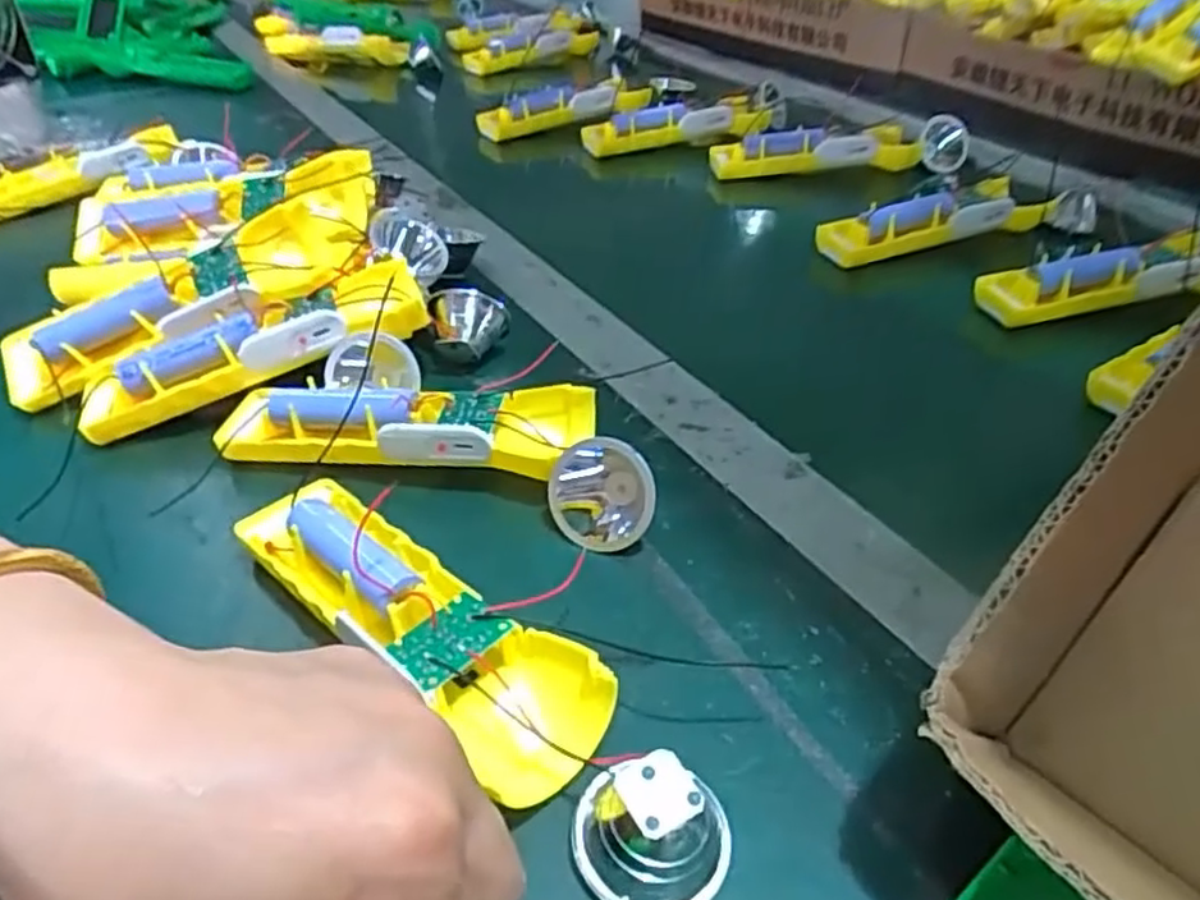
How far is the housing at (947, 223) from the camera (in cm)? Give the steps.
Opposite edges: (822, 255), (1052, 202)
True size ≈ 16.5 cm
Apparent size = √((1052 − 822)² + (255 − 202)²) = 236 px
Focal length ≈ 840 px
Depth = focal length × true size ÷ apparent size = 840 × 16.5 ÷ 236 = 58.7 cm
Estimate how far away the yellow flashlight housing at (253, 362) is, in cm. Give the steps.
Opposite edges: (79, 411), (420, 289)
True size ≈ 17.4 cm
Apparent size = √((420 − 79)² + (411 − 289)²) = 362 px
Depth = focal length × true size ÷ apparent size = 840 × 17.4 ÷ 362 = 40.4 cm
